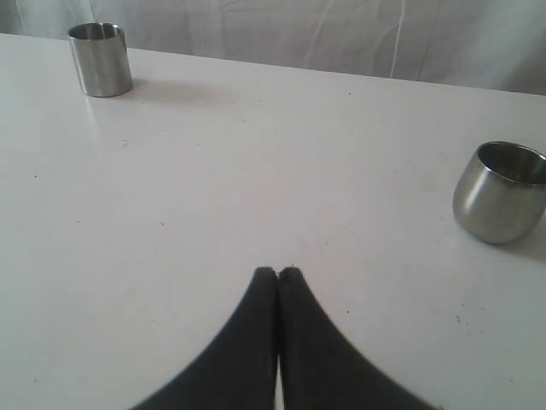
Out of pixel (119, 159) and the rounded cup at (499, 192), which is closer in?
rounded cup at (499, 192)
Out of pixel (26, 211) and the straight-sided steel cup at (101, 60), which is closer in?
pixel (26, 211)
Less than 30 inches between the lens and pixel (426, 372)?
yes
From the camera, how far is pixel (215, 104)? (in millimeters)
606
